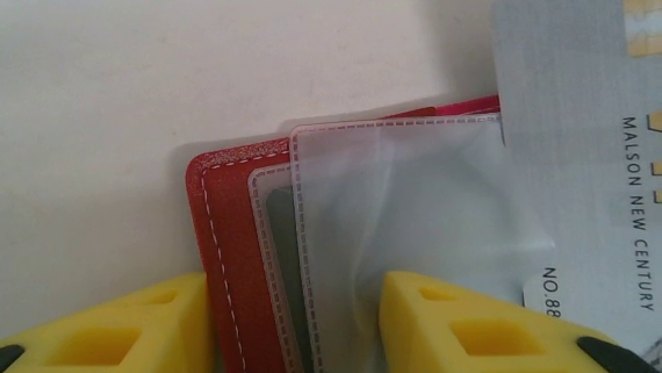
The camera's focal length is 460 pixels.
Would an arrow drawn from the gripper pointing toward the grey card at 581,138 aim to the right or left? right
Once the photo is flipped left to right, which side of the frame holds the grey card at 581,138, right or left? left
